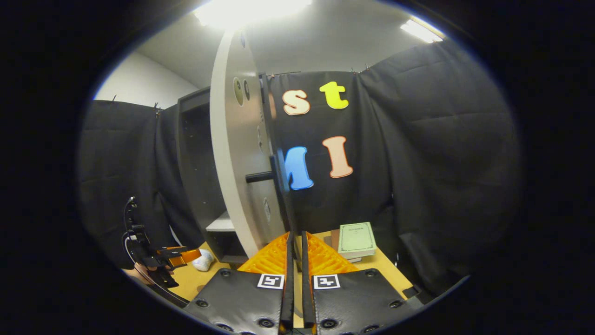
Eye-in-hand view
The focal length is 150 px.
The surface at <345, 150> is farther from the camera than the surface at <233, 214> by 34.1 inches.
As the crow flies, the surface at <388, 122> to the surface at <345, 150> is 15.3 inches.
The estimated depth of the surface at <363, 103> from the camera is 36.8 inches.
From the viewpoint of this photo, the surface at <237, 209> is 4.2 inches away.
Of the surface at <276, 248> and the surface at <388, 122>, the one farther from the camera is the surface at <388, 122>.
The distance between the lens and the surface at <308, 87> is 37.8 inches.
